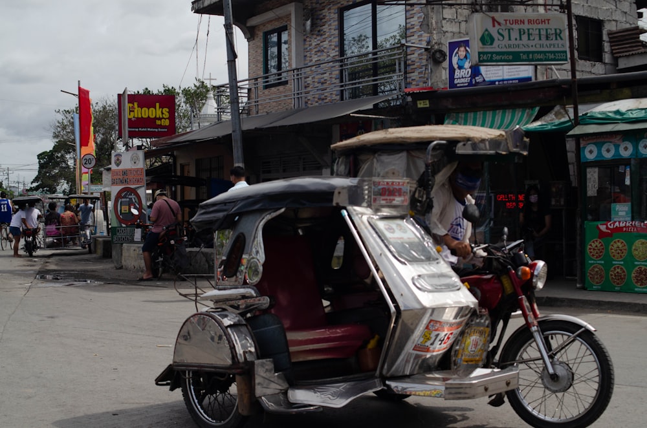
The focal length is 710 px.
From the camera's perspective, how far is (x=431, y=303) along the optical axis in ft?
13.9

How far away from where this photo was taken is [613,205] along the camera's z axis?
12.0 meters

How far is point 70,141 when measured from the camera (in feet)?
202

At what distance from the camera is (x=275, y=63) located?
21.7m

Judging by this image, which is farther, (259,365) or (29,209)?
(29,209)

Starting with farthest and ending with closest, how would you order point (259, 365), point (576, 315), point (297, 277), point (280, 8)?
1. point (280, 8)
2. point (576, 315)
3. point (297, 277)
4. point (259, 365)

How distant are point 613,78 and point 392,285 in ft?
32.8

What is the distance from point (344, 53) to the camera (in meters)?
19.1

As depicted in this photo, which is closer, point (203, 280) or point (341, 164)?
point (341, 164)

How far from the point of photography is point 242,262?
190 inches

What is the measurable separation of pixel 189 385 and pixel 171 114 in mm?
21466

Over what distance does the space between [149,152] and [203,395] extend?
65.0 ft

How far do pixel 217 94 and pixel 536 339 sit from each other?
1806 cm

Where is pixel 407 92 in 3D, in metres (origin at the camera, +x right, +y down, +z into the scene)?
(1.75, -2.53, 14.89)

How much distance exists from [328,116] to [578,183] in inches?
217

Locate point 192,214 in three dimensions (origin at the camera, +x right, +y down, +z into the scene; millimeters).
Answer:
(-4117, 10, 22422)

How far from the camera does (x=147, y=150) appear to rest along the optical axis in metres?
24.2

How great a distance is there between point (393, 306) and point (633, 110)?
9026 mm

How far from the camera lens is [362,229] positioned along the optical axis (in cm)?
446

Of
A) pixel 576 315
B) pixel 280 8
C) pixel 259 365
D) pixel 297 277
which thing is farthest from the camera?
pixel 280 8

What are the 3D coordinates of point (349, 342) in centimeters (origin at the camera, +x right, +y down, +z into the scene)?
(18, 86, 477)

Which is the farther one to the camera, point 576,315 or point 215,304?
point 576,315

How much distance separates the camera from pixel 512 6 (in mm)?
17422
